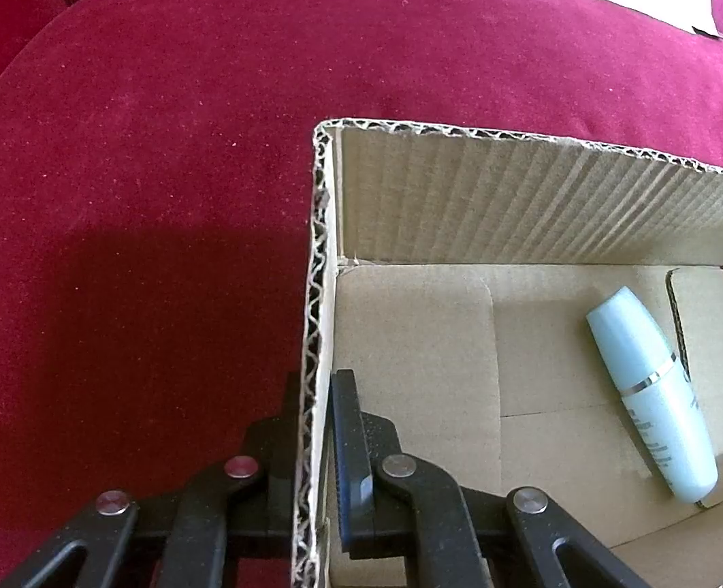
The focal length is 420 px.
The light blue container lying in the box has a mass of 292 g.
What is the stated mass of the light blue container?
292 g
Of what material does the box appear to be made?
Corrugated cardboard
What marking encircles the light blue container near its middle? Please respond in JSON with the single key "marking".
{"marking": "a shiny silver band"}
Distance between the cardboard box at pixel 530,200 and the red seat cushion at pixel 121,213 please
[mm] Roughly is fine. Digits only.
164
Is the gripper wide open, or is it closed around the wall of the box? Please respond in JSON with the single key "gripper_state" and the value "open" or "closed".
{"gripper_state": "closed"}
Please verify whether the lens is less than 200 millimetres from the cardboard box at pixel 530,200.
Yes
